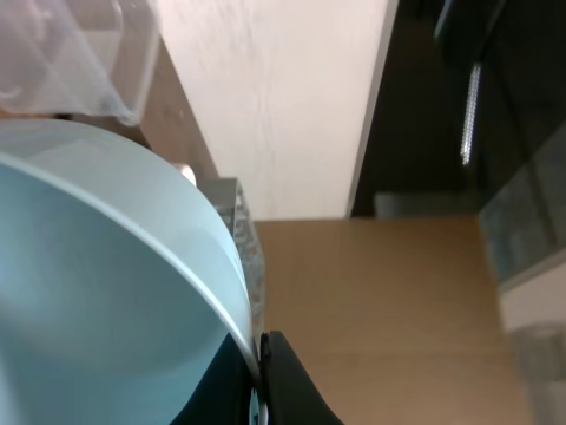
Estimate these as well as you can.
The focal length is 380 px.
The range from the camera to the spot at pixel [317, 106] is 77 centimeters.
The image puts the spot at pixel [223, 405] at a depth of 6 centimeters.
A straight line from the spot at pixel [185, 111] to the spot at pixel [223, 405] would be 72 centimeters long.
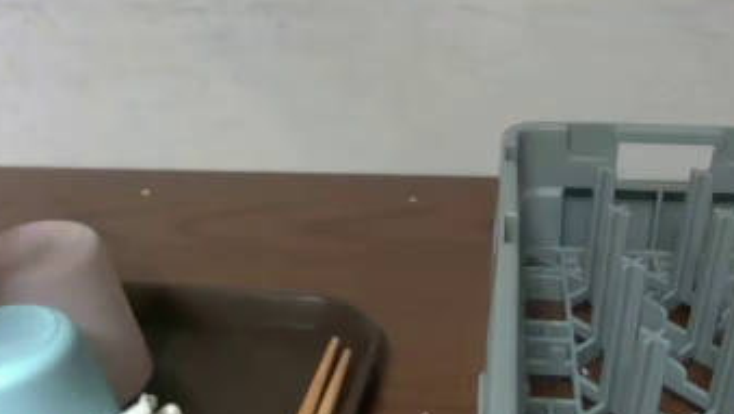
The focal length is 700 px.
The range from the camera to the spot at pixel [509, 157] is 39 centimeters.
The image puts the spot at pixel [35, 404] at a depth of 26 centimeters.
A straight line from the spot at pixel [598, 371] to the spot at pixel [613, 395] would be 4 centimeters long.
